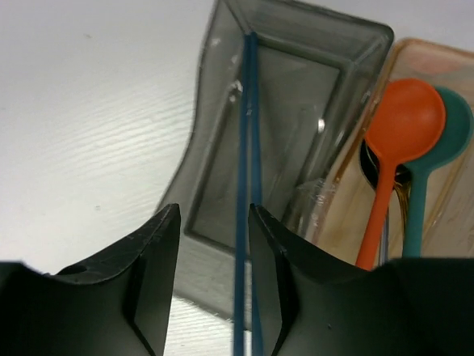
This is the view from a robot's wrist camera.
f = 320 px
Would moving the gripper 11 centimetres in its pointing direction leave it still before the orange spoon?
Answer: nope
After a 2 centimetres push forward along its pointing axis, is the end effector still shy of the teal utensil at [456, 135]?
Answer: yep
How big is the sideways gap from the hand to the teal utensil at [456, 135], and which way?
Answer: 12.5 centimetres right
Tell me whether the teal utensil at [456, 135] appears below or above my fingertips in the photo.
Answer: above
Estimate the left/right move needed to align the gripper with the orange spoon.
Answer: 10.2 centimetres right
